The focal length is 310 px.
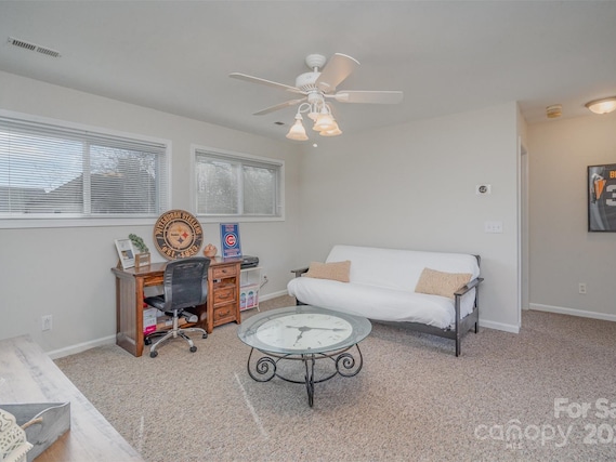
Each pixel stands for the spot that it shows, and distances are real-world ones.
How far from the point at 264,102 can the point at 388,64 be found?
53.4 inches

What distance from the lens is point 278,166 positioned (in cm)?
497

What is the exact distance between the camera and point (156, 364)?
2787 mm

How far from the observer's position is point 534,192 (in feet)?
13.2

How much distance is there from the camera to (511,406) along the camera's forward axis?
6.63ft

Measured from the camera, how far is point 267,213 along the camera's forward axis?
493 cm

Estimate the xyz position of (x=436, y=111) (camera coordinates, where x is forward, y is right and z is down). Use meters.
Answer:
(3.55, 1.48, -1.36)

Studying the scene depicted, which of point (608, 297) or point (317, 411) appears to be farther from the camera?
point (608, 297)

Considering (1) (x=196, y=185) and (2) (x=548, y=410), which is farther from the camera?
(1) (x=196, y=185)

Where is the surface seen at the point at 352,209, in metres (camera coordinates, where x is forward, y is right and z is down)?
(4.61, 0.66, -0.32)

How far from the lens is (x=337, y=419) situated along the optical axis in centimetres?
197

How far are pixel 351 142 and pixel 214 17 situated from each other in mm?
2910

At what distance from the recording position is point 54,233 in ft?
9.66

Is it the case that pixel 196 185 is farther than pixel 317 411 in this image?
Yes

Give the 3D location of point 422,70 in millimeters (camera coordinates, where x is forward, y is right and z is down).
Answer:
(2518, 933, -1299)

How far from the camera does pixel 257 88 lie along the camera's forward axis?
2883 mm

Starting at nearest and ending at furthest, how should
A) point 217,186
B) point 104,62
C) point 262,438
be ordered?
point 262,438 < point 104,62 < point 217,186

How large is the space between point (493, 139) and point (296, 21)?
2552 mm

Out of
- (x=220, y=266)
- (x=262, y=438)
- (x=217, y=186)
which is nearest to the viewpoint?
(x=262, y=438)

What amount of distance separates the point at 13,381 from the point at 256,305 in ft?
10.0

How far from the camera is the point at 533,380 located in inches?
91.7

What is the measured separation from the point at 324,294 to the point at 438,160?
212 cm

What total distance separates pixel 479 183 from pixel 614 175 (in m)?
1.60
